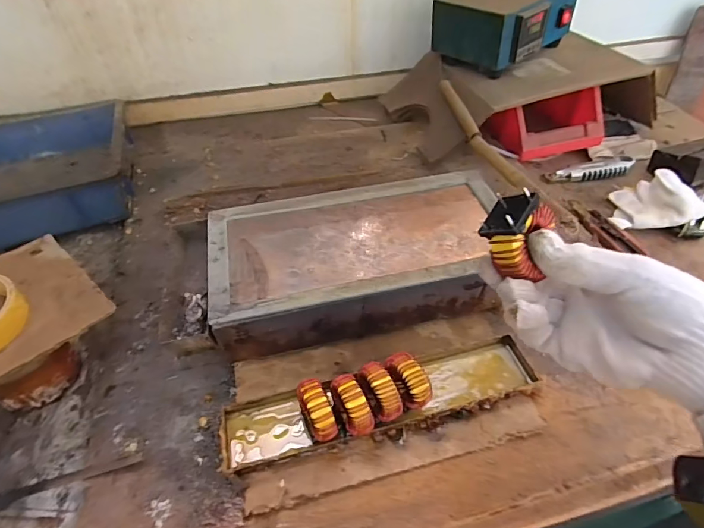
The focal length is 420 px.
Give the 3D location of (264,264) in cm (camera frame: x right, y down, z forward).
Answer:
(-9.0, 0.0, 42.8)

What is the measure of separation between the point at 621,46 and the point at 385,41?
690mm

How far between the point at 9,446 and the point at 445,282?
18.07 inches

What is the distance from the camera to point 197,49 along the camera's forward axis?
2.532 feet

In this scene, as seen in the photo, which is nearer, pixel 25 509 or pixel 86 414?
pixel 25 509

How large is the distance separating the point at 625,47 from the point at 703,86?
0.21 m

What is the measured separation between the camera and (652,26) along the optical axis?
1.08 m

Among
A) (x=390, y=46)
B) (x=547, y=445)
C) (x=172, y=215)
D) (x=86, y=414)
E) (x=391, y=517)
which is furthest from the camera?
(x=390, y=46)

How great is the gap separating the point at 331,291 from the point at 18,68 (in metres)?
0.75

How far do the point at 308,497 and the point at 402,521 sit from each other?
0.08 m

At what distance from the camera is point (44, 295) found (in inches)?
15.70

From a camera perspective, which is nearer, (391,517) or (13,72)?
(391,517)

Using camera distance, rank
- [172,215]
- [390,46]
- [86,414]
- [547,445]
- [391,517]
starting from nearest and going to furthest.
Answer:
[391,517], [547,445], [86,414], [172,215], [390,46]

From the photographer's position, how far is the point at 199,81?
0.81m

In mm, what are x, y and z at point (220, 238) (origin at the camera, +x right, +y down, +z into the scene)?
(-144, -28, 455)

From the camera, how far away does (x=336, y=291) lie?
400 millimetres

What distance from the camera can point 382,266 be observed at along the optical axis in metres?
0.42

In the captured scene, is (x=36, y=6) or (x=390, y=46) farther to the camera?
(x=390, y=46)

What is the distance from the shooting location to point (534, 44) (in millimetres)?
683

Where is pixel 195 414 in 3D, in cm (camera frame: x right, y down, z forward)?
(-15.4, 14.8, 41.0)

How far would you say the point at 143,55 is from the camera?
0.76m

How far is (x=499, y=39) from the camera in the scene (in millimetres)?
647

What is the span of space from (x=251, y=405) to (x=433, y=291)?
8.24 inches
